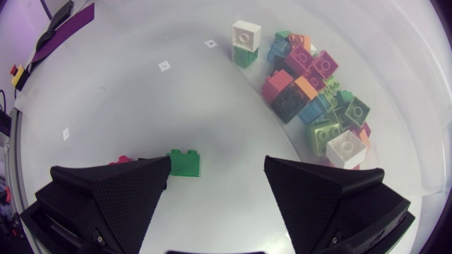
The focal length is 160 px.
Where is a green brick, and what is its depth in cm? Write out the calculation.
Position in the image: (185, 162)
Endpoints: (183, 153), (183, 176)
Size in pixels = 176 - 153 = 23 px
Physical size ~ 2.1 cm
Depth = focal length * physical size / size in pixels = 160 * 2.1 / 23 = 14.6 cm
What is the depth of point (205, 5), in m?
0.303
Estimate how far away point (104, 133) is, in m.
0.173
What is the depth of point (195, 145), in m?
0.176
